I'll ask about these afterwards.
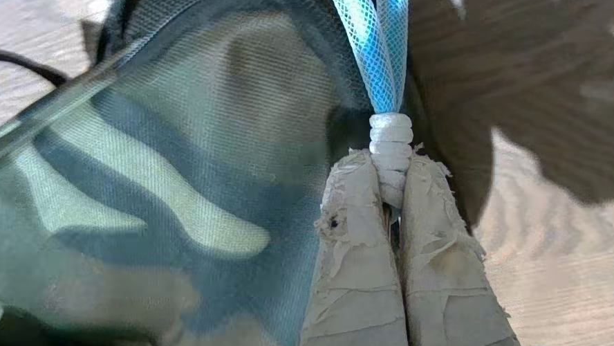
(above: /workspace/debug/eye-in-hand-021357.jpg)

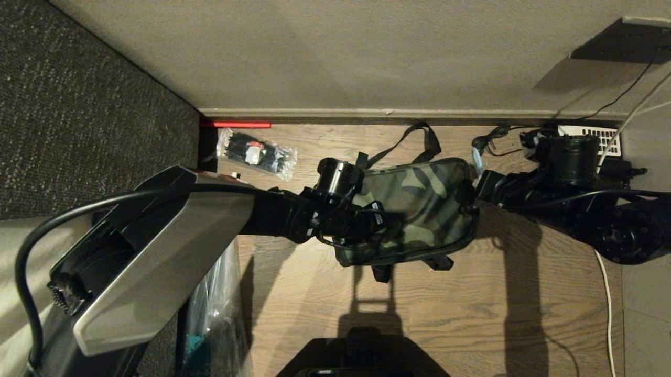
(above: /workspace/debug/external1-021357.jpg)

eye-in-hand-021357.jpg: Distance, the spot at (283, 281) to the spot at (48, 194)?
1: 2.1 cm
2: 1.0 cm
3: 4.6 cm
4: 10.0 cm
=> 4
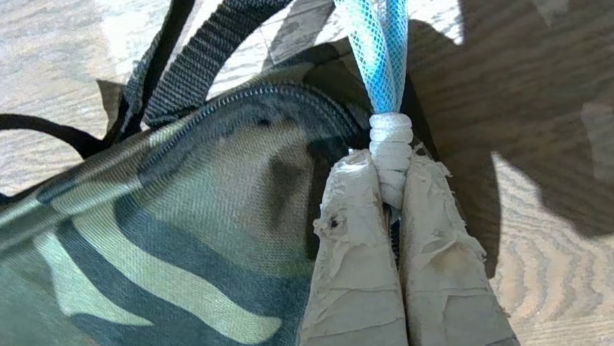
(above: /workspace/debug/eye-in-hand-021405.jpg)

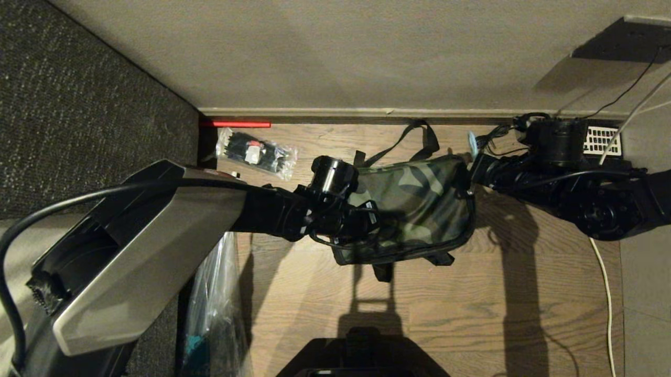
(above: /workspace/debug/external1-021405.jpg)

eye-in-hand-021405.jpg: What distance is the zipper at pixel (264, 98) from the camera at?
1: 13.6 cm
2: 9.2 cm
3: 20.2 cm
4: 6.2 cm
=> 1
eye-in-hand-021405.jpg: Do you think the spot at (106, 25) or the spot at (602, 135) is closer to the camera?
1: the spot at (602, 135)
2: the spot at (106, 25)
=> 1
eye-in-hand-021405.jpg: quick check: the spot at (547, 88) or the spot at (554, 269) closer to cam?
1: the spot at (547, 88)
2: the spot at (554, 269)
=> 1
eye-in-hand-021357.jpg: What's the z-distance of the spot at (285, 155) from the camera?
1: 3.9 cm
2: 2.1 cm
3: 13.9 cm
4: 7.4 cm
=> 3
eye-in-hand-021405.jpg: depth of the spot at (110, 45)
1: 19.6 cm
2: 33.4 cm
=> 2
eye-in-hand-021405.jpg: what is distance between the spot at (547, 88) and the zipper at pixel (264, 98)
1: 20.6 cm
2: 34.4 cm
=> 1
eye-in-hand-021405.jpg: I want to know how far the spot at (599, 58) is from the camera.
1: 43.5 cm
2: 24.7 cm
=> 2
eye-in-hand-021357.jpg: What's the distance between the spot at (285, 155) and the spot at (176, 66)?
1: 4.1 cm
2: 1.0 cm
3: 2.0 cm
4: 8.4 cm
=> 1
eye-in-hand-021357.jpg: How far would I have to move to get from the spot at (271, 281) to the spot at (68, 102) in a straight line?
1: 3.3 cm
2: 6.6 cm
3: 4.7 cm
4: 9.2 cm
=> 4
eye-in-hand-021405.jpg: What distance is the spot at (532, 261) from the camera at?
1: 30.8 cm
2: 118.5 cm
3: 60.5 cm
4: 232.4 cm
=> 1
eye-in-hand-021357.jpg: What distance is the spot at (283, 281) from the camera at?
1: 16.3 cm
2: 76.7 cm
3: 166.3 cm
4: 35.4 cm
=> 1
